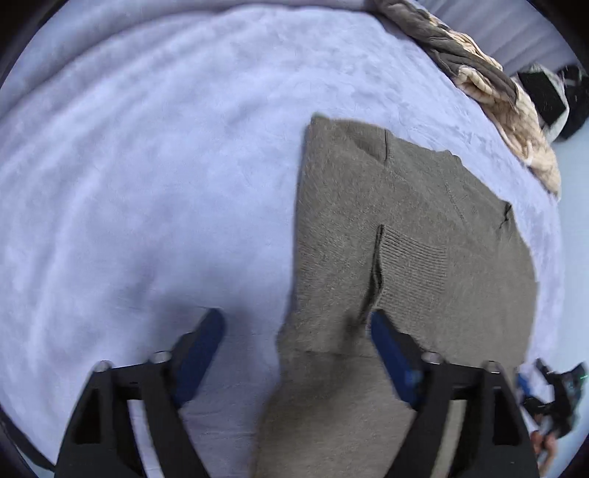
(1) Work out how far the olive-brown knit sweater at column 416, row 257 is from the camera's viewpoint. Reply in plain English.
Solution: 0.155 m.
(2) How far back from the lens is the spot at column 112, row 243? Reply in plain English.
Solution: Depth: 0.106 m.
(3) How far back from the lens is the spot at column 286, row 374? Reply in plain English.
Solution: 0.122 m, roughly.
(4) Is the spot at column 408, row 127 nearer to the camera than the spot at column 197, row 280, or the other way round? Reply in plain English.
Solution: That would be the spot at column 197, row 280.
